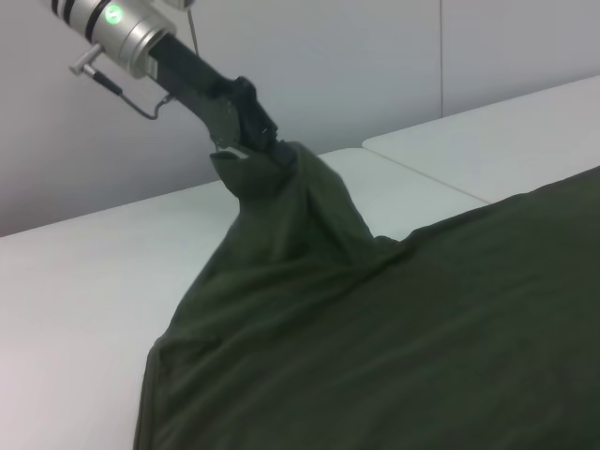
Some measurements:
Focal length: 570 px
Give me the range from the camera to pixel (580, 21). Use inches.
40.0
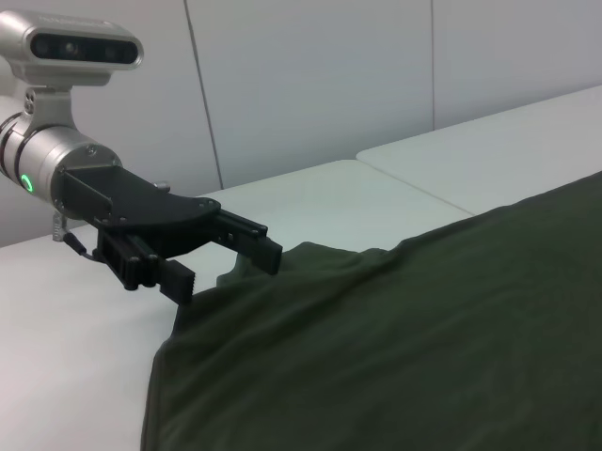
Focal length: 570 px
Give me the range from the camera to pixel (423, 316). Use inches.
19.0
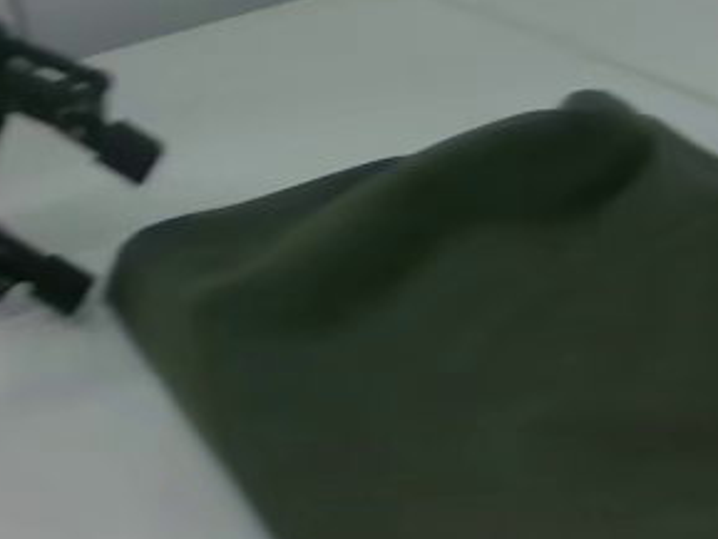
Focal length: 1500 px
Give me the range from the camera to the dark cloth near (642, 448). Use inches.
16.5
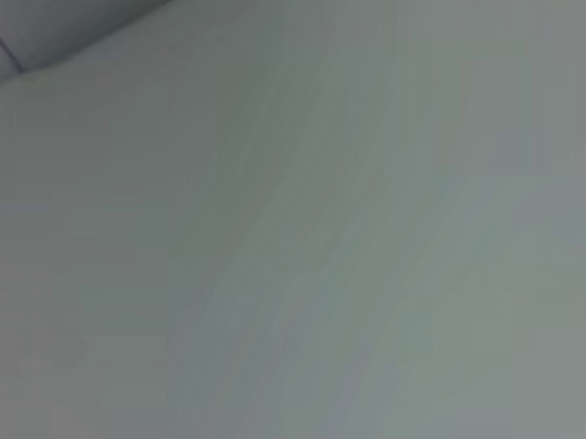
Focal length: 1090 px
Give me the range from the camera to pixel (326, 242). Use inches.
18.7
